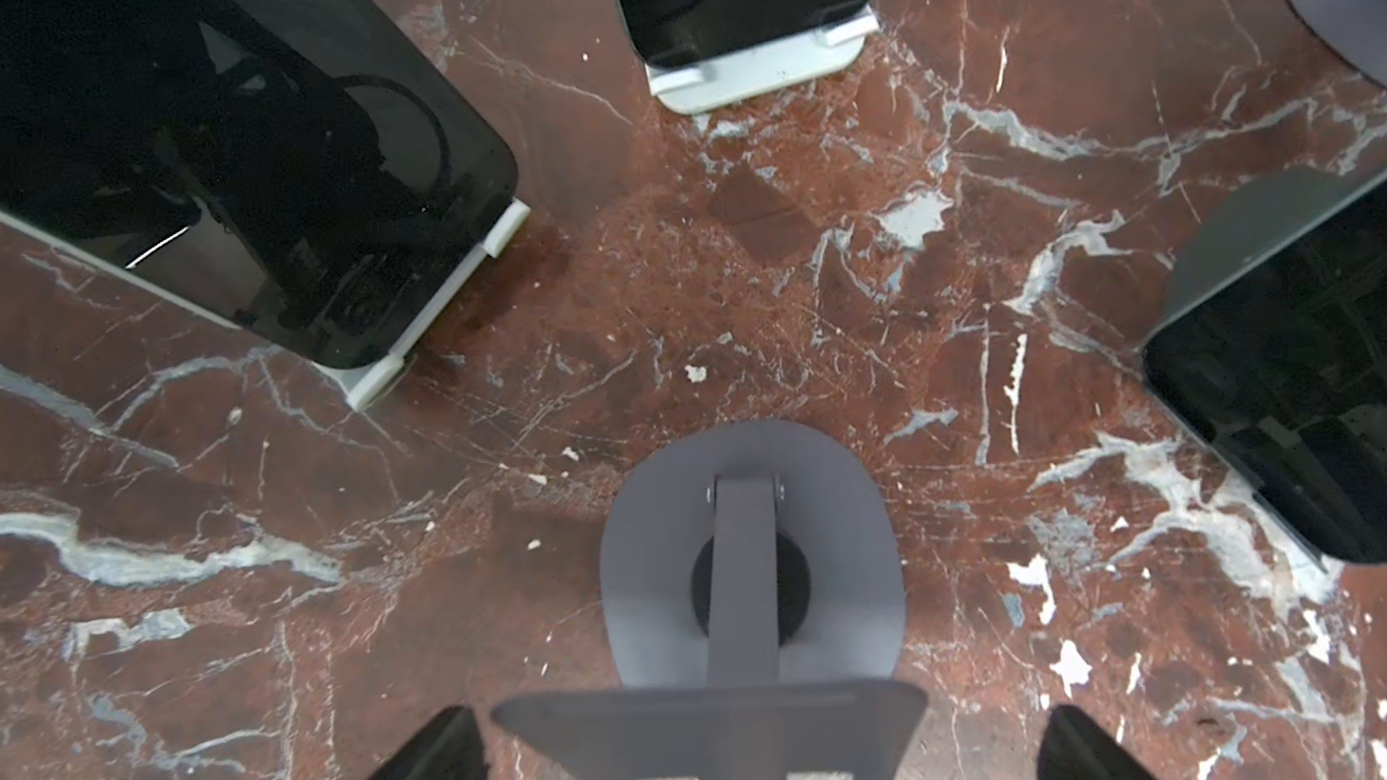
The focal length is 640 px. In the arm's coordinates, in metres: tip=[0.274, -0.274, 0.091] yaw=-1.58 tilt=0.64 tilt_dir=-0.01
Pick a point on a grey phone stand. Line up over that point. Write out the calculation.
Grey phone stand: pixel (709, 516)
Where the gripper would land: (760, 630)
Error right in the picture ≈ -0.014 m
Error up in the picture ≈ 0.029 m
Picture right, in the arm's axes = (cos(yaw), sin(yaw)) = (cos(-1.58), sin(-1.58)) = (-0.009, -1.000)
Picture up, in the arm's axes = (-sin(yaw), cos(yaw)) = (1.000, -0.009)
Move = error right · picture right + error up · picture up = -0.014 · (-0.009, -1.000) + 0.029 · (1.000, -0.009) = (0.029, 0.014) m
New position = tip + move = (0.274, -0.274) + (0.029, 0.014) = (0.303, -0.260) m
Length of the move = √(0.029² + 0.014²) = 0.032 m
Lined up before the move (within 0.02 m)? 0.032 ≥ 0.02, so no
